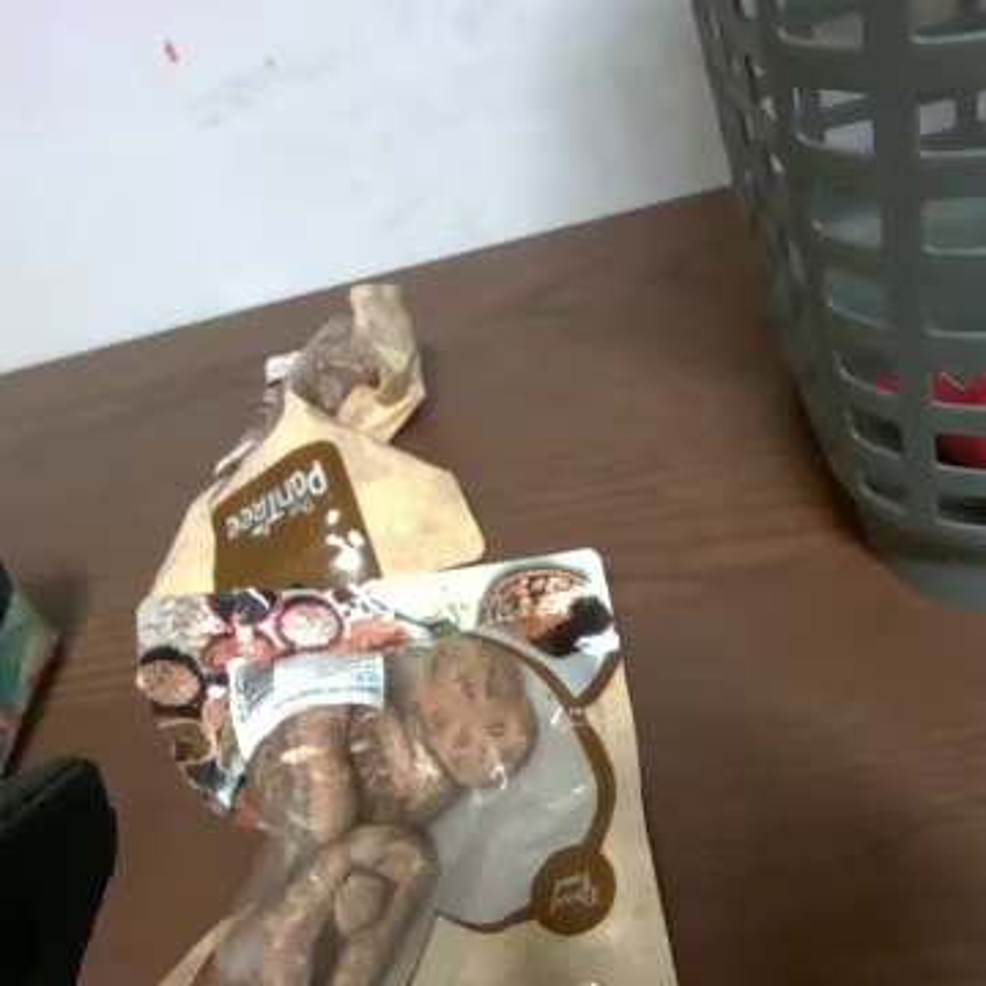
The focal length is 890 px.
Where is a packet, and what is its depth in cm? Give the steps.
Pixel: (431, 721)
Edge pixels: (211, 800), (637, 765)
Size in pixels = √((637 - 211)² + (800 - 765)²) = 427 px
Actual size ≈ 12.7 cm
Distance = focal length · actual size / size in pixels = 890 · 12.7 / 427 = 26.5 cm
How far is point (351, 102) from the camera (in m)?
0.56
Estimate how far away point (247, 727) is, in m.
0.26
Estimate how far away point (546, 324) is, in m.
0.51
